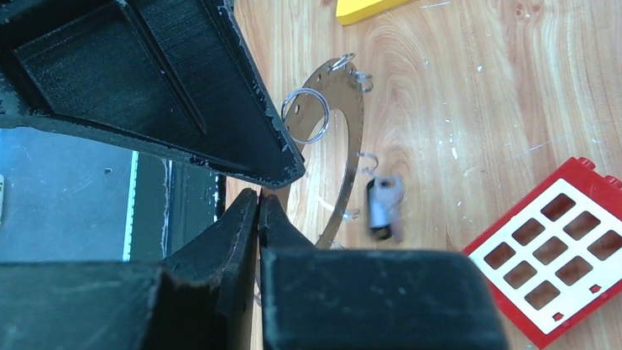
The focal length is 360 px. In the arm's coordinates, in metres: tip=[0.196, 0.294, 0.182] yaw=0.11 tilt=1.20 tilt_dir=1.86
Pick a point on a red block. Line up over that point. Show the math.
Red block: at (548, 267)
Going straight down, the gripper lands at: (357, 229)
Gap right in the picture ≈ 0.119 m
Gap up in the picture ≈ -0.029 m
Picture right, in the arm's axes = (cos(yaw), sin(yaw)) = (cos(0.11), sin(0.11)) = (0.994, 0.110)
Picture up, in the arm's axes = (-sin(yaw), cos(yaw)) = (-0.110, 0.994)
Move = gap right × picture right + gap up × picture up = 0.119 × (0.994, 0.110) + (-0.029) × (-0.110, 0.994) = (0.121, -0.016) m
Target = tip + move = (0.196, 0.294) + (0.121, -0.016) = (0.317, 0.278) m
Distance to move = √(0.121² + (-0.016)²) = 0.122 m
Lined up already (within 0.02 m)? 0.122 ≥ 0.02, so no
